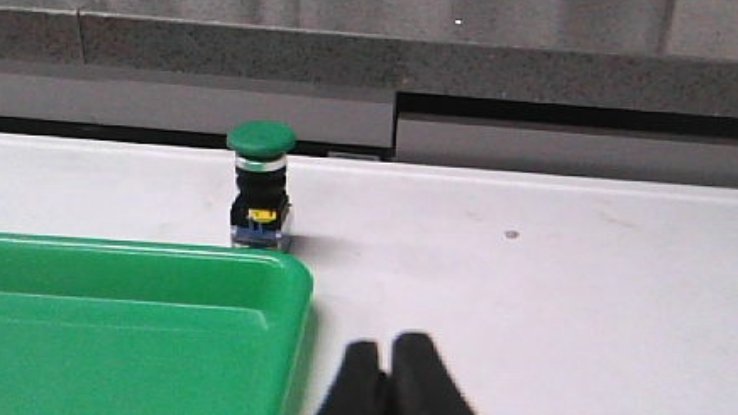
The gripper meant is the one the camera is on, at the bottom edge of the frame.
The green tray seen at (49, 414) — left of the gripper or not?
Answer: Yep
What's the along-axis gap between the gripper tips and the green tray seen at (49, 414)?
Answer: Around 211 millimetres to go.
